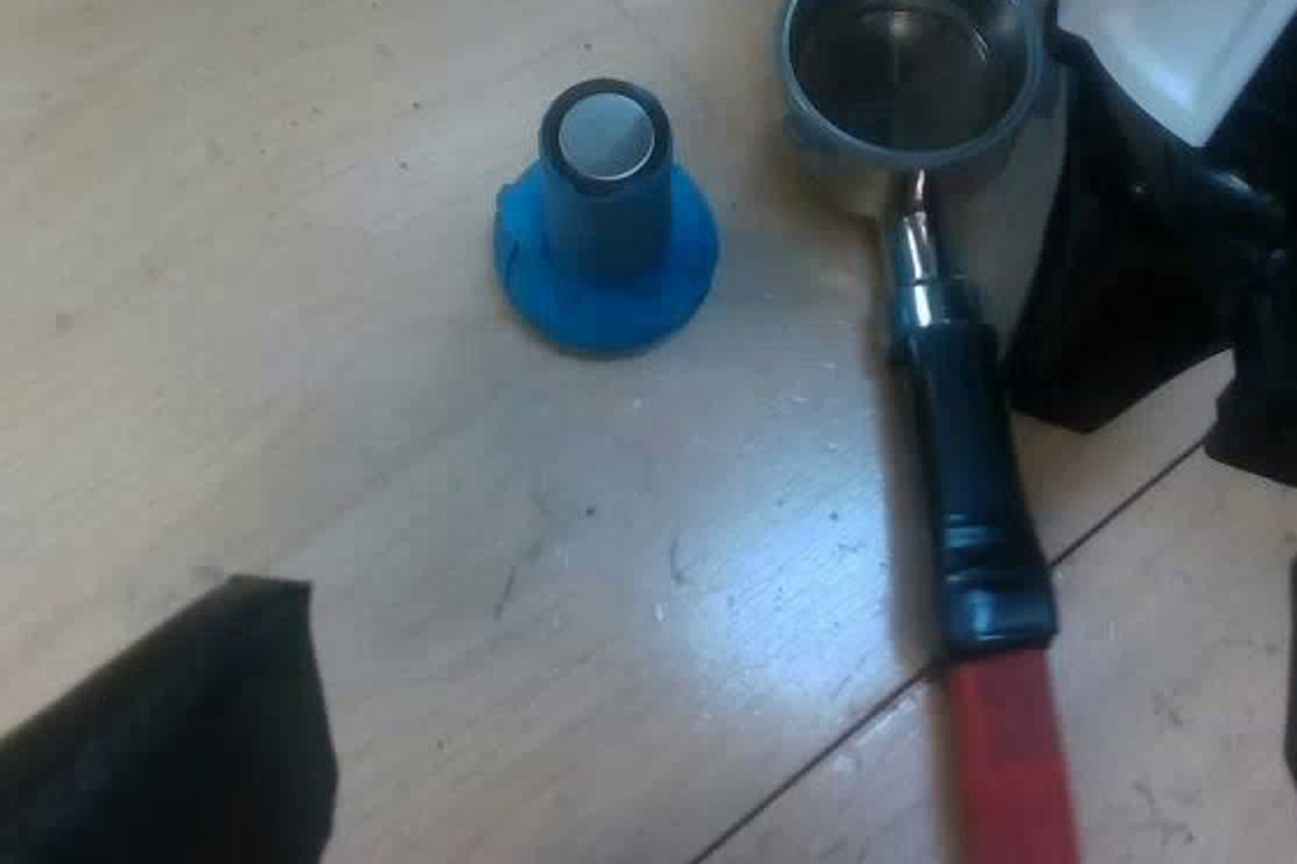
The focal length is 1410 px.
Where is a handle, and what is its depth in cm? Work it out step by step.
Location: (995, 597)
Opposite edges: (955, 319), (1003, 648)
Apparent size = √((1003 − 955)² + (648 − 319)²) = 332 px
Real size ≈ 7.1 cm
Distance from the camera = focal length × real size / apparent size = 1410 × 7.1 / 332 = 30.2 cm
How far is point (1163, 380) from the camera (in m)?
0.284
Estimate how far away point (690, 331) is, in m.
0.328
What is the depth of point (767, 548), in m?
0.317
